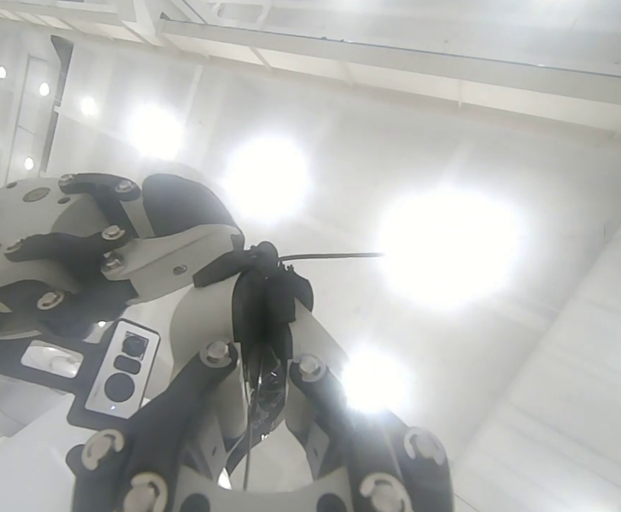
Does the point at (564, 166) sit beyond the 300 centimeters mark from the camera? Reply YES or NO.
NO
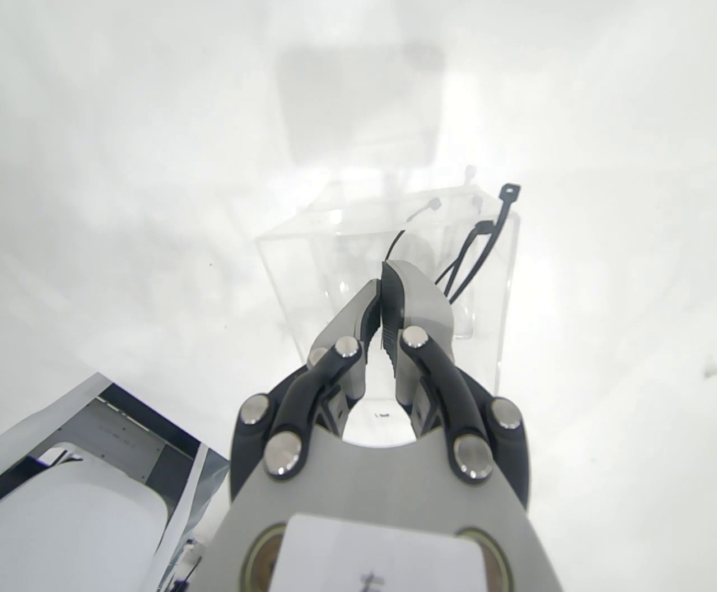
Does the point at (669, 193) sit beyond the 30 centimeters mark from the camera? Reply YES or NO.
NO
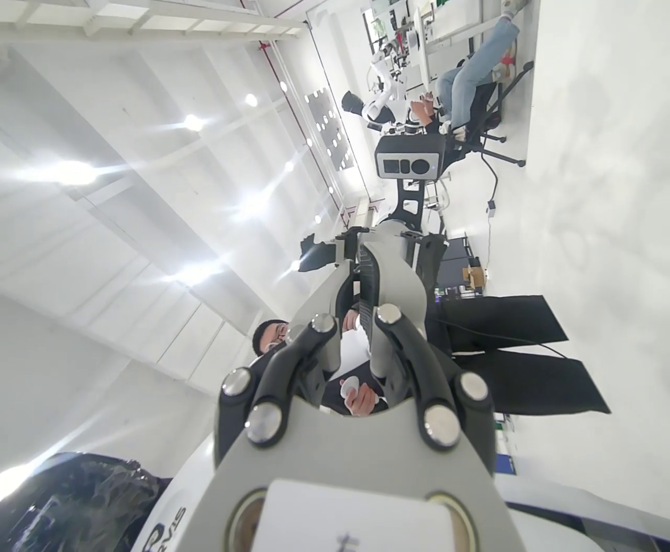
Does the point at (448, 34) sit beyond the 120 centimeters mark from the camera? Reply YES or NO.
YES
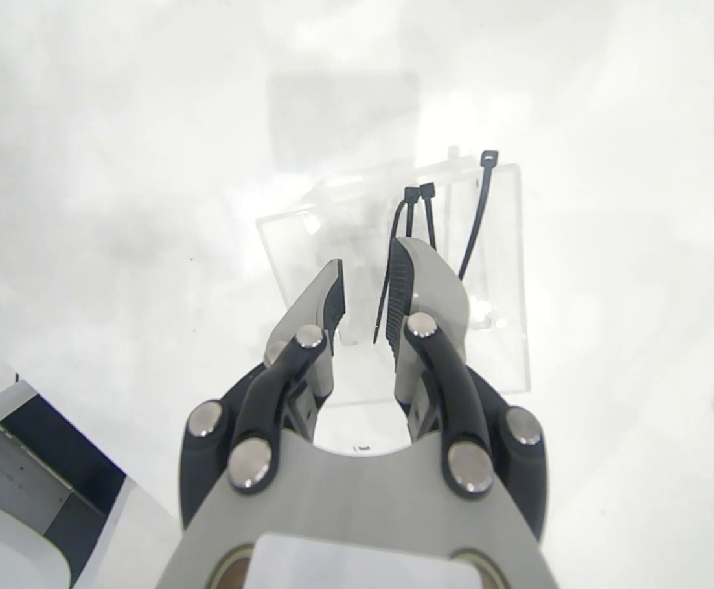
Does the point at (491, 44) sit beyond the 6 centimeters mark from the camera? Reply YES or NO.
YES
